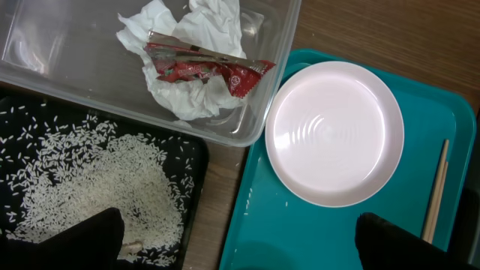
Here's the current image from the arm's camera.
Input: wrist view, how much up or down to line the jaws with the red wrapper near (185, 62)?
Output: 2.9 centimetres up.
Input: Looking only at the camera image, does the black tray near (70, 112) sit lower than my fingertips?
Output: No.
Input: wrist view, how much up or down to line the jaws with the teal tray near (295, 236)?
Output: 19.3 centimetres down.
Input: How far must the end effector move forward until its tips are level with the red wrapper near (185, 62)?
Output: 18.8 centimetres.
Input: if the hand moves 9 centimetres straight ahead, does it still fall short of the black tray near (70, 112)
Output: Yes.
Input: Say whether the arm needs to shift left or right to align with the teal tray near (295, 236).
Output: Right.
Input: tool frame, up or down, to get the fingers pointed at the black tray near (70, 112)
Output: Down.
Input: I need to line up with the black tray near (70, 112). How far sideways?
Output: 20.7 centimetres to the left.
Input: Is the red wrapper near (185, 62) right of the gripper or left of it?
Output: Left.
